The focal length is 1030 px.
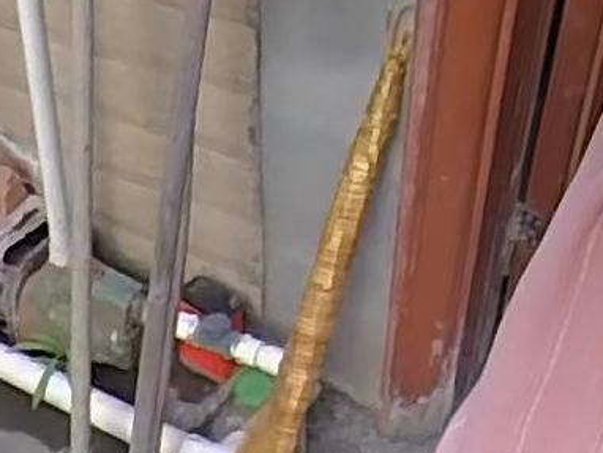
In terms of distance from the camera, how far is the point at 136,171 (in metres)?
1.471

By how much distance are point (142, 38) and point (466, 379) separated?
0.652 metres

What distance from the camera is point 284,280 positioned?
1.468 m

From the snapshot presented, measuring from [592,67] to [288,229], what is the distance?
1.439 ft

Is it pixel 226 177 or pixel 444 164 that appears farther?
pixel 226 177

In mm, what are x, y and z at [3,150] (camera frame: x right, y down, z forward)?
(-458, -118, 1563)

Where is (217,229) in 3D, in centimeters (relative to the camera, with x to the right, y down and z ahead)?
(-12.1, 0.4, 147.4)

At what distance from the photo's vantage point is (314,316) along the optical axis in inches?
48.55

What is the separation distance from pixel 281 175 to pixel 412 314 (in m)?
0.252

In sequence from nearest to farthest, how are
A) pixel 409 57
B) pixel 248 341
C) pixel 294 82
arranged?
1. pixel 409 57
2. pixel 294 82
3. pixel 248 341

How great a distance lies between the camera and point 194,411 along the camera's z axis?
4.878 feet

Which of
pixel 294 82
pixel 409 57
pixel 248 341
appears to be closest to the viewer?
pixel 409 57

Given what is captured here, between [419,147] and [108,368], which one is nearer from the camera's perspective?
[419,147]

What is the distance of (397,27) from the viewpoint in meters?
1.157

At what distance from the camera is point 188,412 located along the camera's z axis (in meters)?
1.485

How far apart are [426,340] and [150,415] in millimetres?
397

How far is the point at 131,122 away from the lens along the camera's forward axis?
55.87 inches

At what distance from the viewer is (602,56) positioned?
134.3cm

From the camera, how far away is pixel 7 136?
1.567 metres

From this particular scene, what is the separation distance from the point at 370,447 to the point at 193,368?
282mm

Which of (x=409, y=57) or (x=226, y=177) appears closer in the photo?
(x=409, y=57)

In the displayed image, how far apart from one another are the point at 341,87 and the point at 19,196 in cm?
54.5

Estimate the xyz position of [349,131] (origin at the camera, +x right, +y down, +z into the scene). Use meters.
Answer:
(0.060, -0.119, 1.317)
